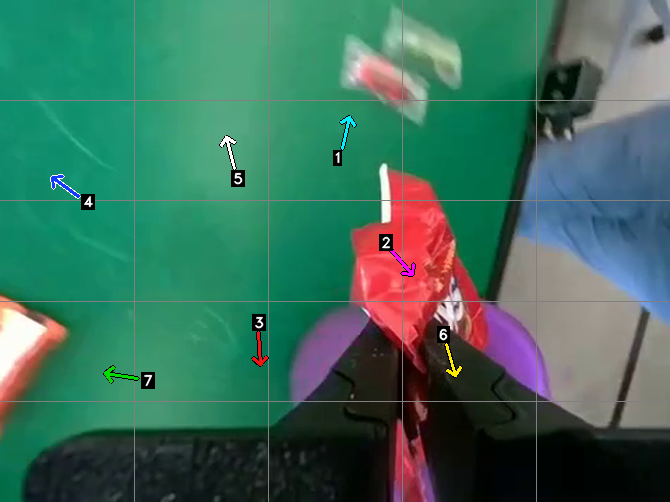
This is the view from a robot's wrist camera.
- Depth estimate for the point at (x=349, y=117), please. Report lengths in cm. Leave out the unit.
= 35.5
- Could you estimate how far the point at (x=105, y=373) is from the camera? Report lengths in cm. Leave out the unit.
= 31.3
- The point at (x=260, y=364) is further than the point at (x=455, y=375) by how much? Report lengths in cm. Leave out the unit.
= 28.2
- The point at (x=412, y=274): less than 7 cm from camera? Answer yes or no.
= no
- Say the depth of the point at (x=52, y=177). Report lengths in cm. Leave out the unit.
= 28.5
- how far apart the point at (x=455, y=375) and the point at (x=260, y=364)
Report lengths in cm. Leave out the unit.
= 30.0
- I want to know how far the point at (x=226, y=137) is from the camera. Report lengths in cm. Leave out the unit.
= 32.2
